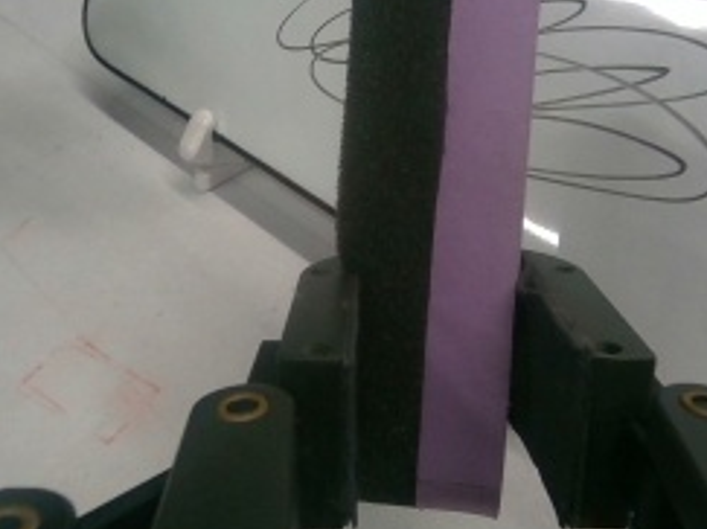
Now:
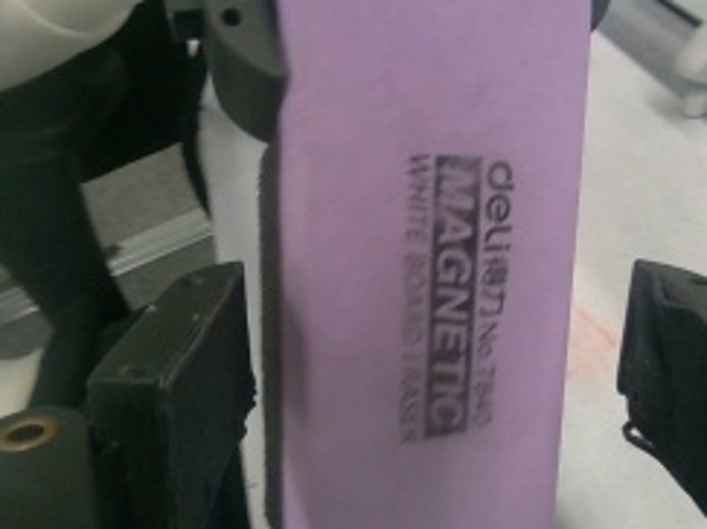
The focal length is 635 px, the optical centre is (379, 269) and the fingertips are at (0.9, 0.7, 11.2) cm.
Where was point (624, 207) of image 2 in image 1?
[157, 275]
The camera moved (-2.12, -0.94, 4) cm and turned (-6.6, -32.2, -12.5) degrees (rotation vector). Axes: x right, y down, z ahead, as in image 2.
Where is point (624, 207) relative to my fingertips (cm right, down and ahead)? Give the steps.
In image 1: (157, 275)
Lens distortion: small
Corrected for the turn = (157, 275) rotated by (6.6, 32.2, 12.5) degrees = (534, 193)
Disparity in x = 534 - 624 = -90 px
Pixels from centre = 534 - 379 = 155 px
Depth = (focal length * move right - pixels from centre * move ahead) / disparity = (635 * (-2.12) - 155 * 4) / (-90) = (-1346.2 - 620) / (-90) = -1966.2 / (-90) = 21.8 cm
Right of the camera = (x - centre x) * depth / focal length = (624 - 379) * 21.8 / 635 = 8.4 cm
Down from the camera = (y - centre y) * depth / focal length = (207 - 269) * 21.8 / 635 = -2.1 cm
From the fingertips = (right, down, depth) - fingertips = (8.4, -2.1, 21.8) - (0.9, 0.7, 11.2) = (7.5, -2.8, 10.6) cm
Is that point where the fingertips would close? no
